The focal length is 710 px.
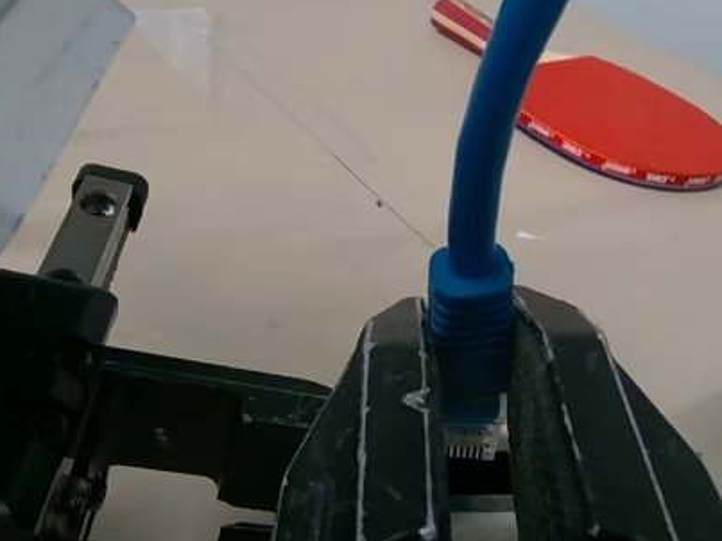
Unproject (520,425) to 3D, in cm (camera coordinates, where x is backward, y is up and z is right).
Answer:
(-7.9, -1.7, 1.8)

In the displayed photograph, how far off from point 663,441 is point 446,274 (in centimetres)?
2.9

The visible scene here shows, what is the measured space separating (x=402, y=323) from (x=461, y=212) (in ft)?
0.05

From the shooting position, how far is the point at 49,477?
0.10 m

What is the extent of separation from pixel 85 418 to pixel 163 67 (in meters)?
0.32

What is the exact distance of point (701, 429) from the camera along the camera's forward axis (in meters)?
0.24

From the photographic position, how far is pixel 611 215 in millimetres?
349

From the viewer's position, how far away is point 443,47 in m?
0.51

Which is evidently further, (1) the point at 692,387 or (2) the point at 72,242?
(1) the point at 692,387

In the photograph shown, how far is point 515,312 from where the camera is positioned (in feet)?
0.28

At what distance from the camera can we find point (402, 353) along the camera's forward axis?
78 millimetres

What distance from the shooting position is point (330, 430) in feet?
0.23

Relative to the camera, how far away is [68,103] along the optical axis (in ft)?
0.28

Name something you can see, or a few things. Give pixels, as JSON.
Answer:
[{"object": "blue cable", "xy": [518, 79]}]

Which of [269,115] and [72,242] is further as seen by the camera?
[269,115]

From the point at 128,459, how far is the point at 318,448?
0.230 ft

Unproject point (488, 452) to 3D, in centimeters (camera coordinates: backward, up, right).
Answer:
(-9.7, -2.5, 1.8)

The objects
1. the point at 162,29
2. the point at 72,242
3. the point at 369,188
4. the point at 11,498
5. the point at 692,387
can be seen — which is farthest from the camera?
the point at 162,29
